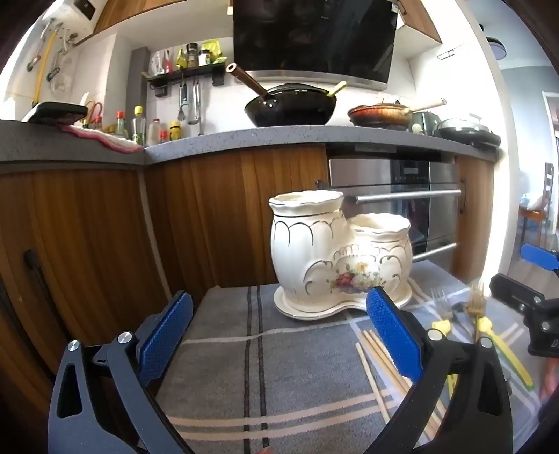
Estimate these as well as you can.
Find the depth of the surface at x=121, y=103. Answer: Depth: 0.695 metres.
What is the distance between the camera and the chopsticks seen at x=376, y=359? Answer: Looks like 0.175 metres.
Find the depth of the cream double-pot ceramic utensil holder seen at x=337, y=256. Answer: Estimated at 0.217 metres.
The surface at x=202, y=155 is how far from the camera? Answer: Roughly 0.463 metres.
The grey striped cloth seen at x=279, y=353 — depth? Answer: I'd estimate 0.206 metres.
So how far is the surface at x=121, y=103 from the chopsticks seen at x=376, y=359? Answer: roughly 1.259 metres
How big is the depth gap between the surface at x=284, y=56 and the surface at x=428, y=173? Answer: Just about 0.218 metres.
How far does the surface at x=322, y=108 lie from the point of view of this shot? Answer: The depth is 0.676 metres.
